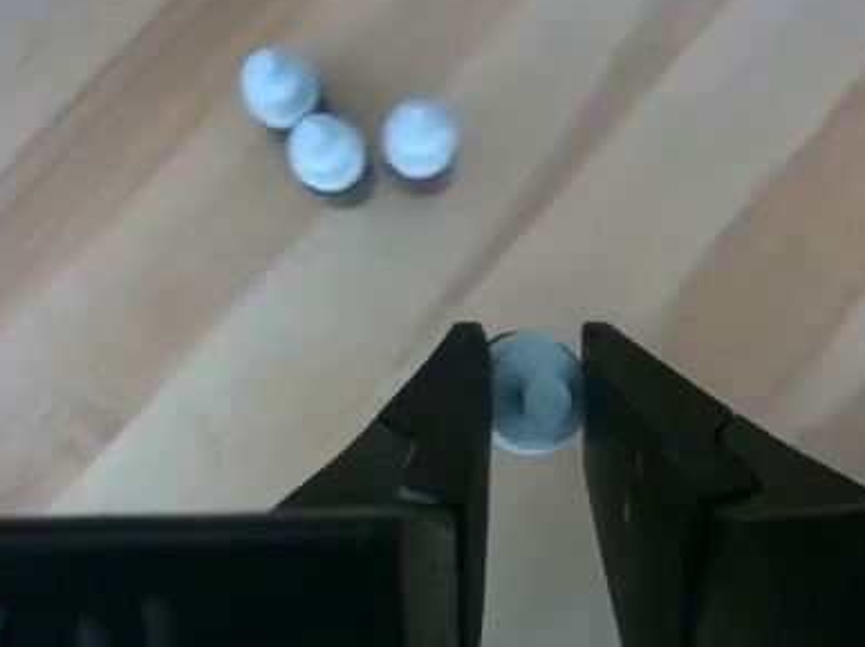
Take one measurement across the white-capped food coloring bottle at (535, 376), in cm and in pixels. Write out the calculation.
Real size ≈ 1.7 cm
Opposite edges: (534, 331), (538, 454)
Size in pixels = √((538 - 534)² + (454 - 331)²) = 123 px
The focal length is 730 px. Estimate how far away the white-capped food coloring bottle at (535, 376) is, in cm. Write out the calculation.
Depth = focal length · real size / size in pixels = 730 · 1.7 / 123 = 10.1 cm
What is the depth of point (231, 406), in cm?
20.1
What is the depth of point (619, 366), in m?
0.089
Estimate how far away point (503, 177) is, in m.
0.213
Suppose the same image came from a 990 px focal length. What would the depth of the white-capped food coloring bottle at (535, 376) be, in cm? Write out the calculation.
Depth = focal length · real size / size in pixels = 990 · 1.7 / 123 = 13.7 cm
